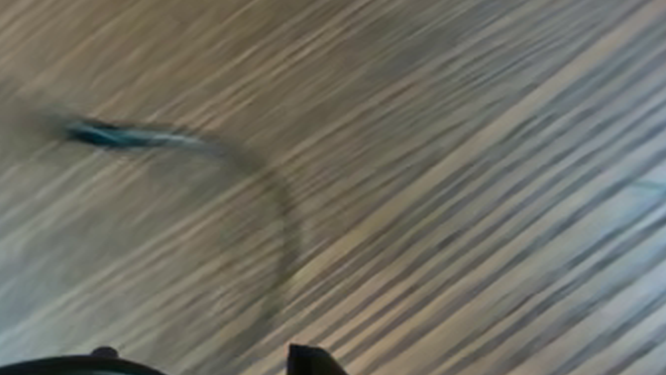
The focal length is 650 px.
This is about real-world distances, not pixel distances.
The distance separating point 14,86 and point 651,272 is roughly 16.1 cm.
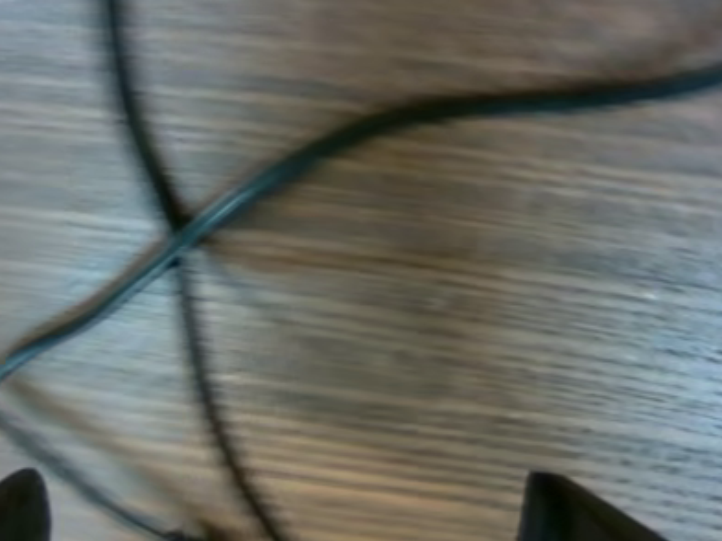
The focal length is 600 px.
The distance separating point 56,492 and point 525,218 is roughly 14.6 cm.
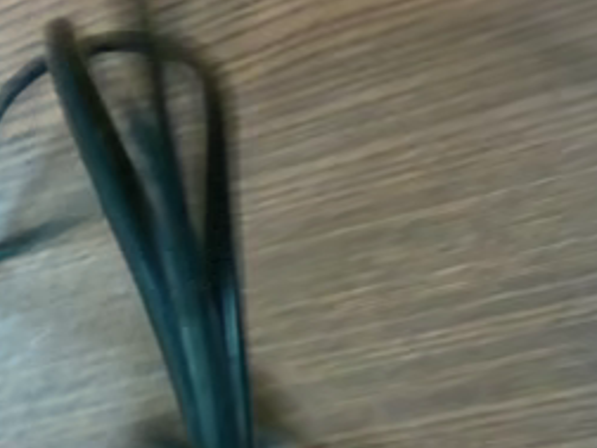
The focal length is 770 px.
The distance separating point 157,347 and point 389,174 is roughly 6.9 cm.
